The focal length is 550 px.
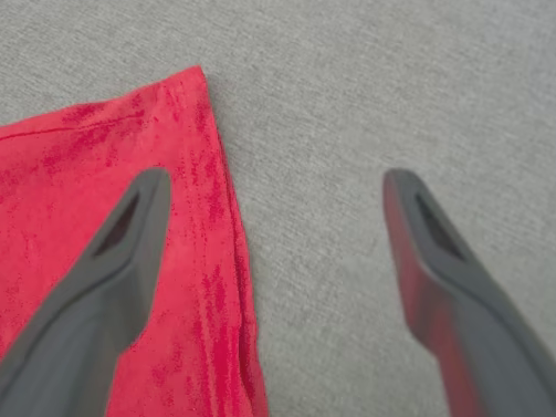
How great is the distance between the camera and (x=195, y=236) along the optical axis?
23.7 centimetres

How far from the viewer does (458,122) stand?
0.260 metres

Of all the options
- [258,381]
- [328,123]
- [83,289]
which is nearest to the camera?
[83,289]

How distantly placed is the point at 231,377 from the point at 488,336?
163mm

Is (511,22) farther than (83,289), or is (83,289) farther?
(511,22)

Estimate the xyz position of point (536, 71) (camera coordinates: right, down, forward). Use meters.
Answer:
(0.133, -0.070, 0.273)

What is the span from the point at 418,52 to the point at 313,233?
0.112m

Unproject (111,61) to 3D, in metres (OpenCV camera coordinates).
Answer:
(-0.086, -0.075, 0.268)

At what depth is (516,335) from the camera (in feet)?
0.241

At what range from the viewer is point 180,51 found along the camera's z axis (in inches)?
10.63

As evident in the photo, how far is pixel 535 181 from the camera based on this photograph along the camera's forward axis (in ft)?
0.825

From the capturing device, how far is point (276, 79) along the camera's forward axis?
0.265 m

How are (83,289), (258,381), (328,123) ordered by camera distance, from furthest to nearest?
1. (328,123)
2. (258,381)
3. (83,289)

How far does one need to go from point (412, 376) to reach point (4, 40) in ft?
0.839

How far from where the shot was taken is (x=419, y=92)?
0.868ft

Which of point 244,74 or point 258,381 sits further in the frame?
point 244,74

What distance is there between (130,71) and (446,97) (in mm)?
158

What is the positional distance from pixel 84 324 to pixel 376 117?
0.683 ft

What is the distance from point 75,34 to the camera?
0.899 feet

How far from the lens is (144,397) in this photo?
0.219 m

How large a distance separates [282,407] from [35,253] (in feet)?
0.403

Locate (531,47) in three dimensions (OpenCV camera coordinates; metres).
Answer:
(0.133, -0.085, 0.278)

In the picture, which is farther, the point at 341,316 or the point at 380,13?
the point at 380,13
